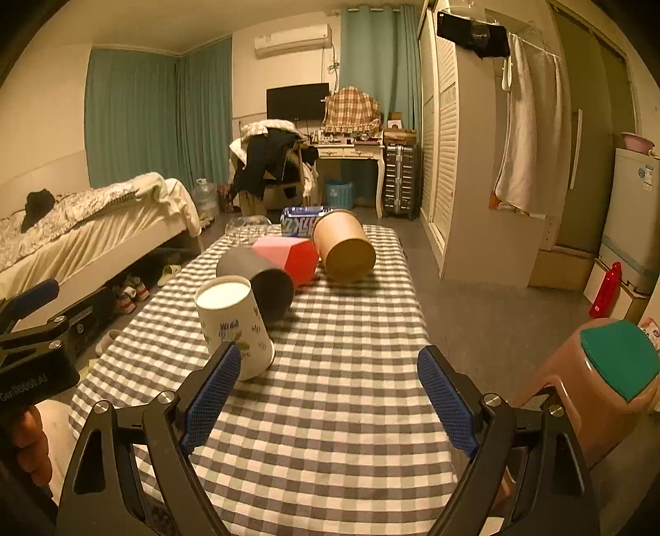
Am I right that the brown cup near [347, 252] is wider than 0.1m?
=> nope
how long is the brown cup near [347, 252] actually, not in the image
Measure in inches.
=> My estimate is 4.4in.
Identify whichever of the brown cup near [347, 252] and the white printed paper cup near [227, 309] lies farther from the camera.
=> The brown cup, by depth.
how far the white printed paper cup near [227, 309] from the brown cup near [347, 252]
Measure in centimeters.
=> Looks like 19.1cm.
